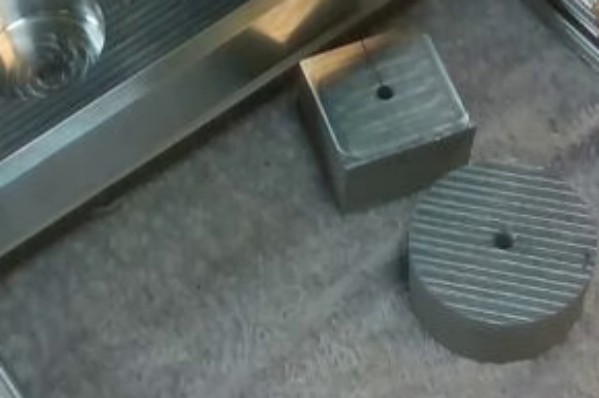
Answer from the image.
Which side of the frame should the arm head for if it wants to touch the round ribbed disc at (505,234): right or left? Right.
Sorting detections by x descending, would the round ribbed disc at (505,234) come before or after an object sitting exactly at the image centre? Before.
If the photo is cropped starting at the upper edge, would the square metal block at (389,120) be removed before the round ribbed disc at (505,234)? Yes.
